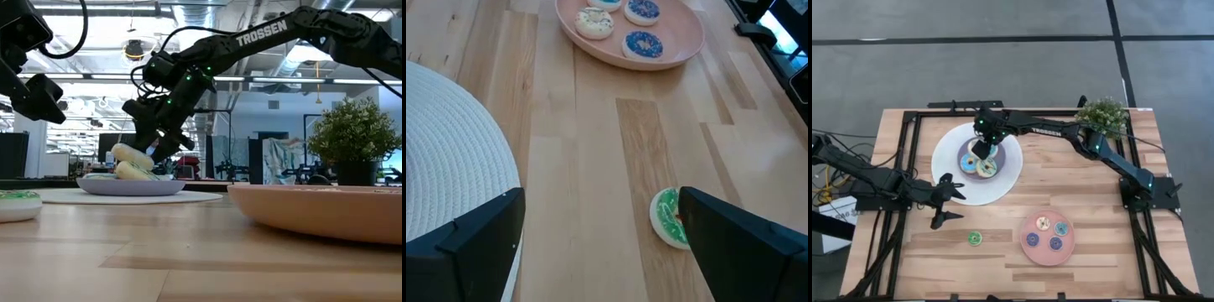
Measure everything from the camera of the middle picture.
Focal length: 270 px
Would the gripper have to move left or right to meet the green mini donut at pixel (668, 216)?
Right
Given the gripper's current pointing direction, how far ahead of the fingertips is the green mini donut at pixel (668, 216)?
About 7.7 cm
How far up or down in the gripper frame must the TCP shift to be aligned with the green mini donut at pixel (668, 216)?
5.7 cm down
